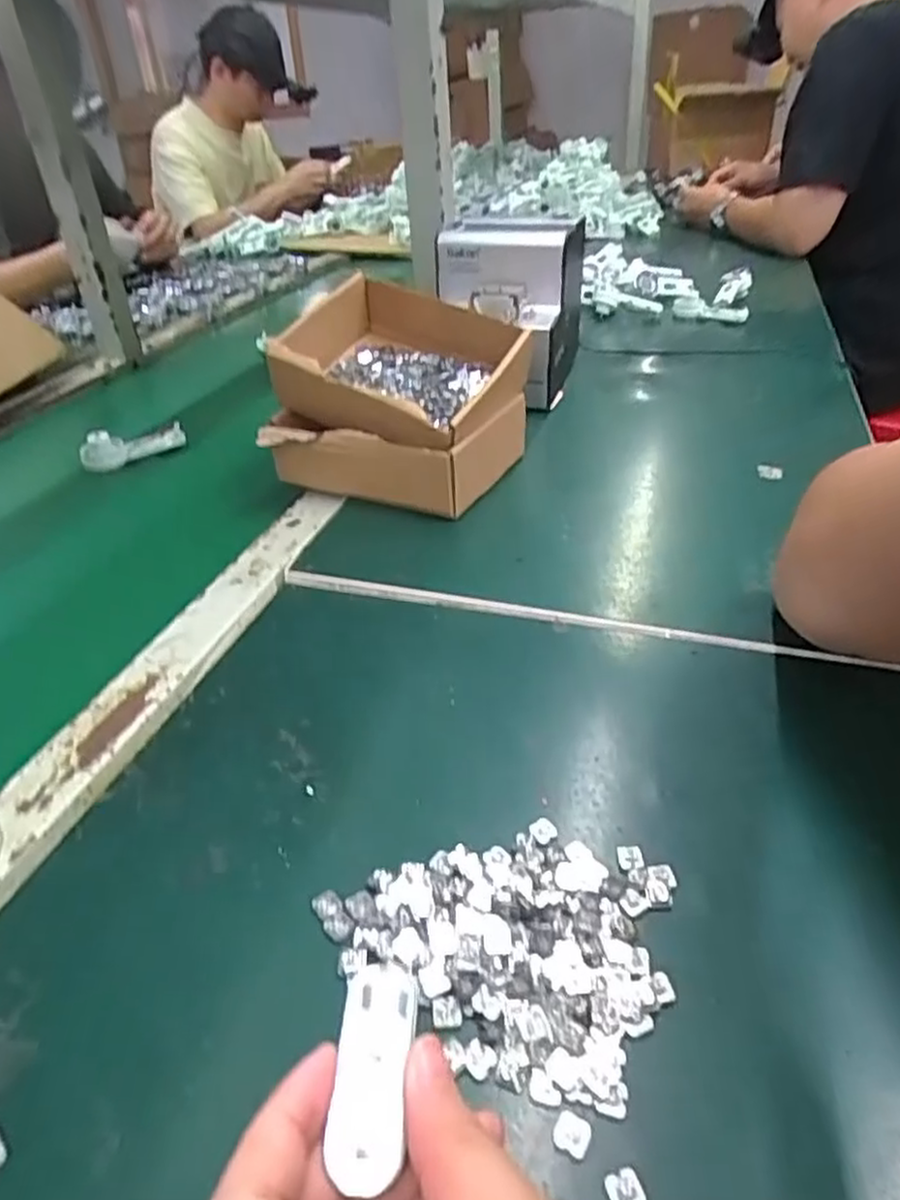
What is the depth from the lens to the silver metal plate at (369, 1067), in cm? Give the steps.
Opposite edges: (379, 962), (360, 1199)
Real span parallel to the image plane ~ 6.0 cm
Span in pixels = sqrt((379 - 360)**2 + (1199 - 962)**2) = 238 px
Focal length ~ 730 px
Distance from the camera = focal length * real span / span in pixels = 730 * 6.0 / 238 = 18.4 cm
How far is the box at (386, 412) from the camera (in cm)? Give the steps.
Opposite edges: (258, 433), (525, 433)
Real span parallel to the image plane ~ 22.4 cm
Span in pixels = 525 - 258 = 267 px
Distance from the camera = focal length * real span / span in pixels = 730 * 22.4 / 267 = 61.2 cm
